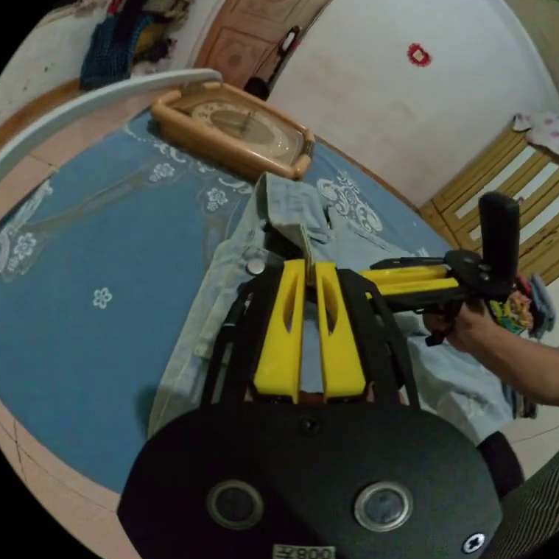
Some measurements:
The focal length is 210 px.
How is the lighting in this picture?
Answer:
Dim indoor lighting
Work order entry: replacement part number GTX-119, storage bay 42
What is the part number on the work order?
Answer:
GTX-119
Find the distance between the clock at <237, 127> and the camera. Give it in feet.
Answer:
1.6 feet
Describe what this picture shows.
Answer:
A black and yellow gripper is held over a light blue denim garment on a blue-covered table, with a wood-framed clock behind it and a person's hand holding another black and yellow gripper on the right.
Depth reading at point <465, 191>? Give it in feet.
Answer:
6.5 feet
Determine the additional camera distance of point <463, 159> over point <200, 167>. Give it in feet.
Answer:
4.9 feet
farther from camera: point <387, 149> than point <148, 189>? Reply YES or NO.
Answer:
YES
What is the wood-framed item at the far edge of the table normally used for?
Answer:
It is a clock, which is normally used for telling the time.
